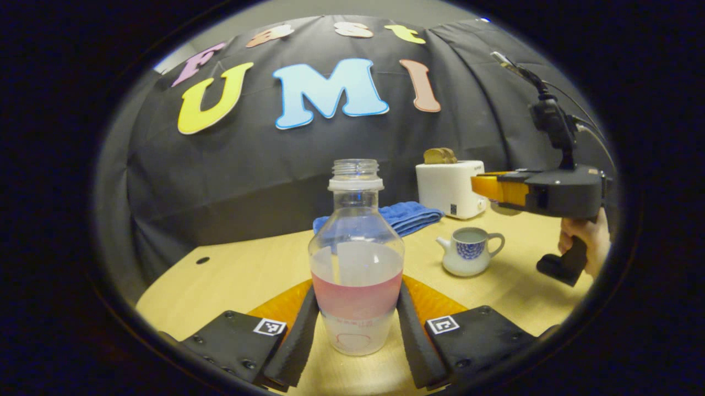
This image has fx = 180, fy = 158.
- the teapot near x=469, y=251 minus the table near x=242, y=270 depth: -130 millimetres
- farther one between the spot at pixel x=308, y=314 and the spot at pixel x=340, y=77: the spot at pixel x=340, y=77
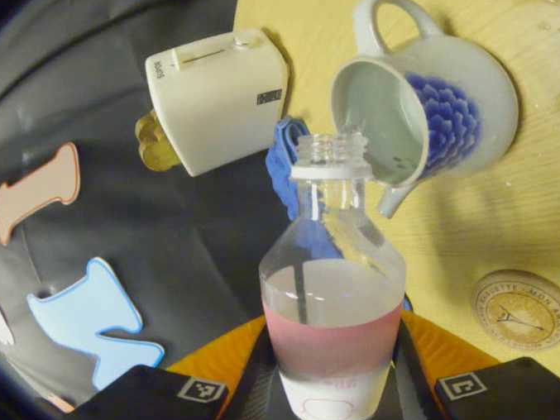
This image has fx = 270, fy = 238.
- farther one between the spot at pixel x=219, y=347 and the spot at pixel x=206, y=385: the spot at pixel x=219, y=347
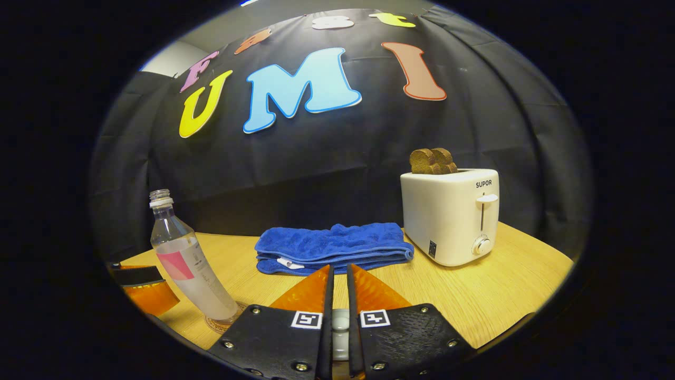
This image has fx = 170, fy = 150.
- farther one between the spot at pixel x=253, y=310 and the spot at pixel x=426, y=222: the spot at pixel x=426, y=222
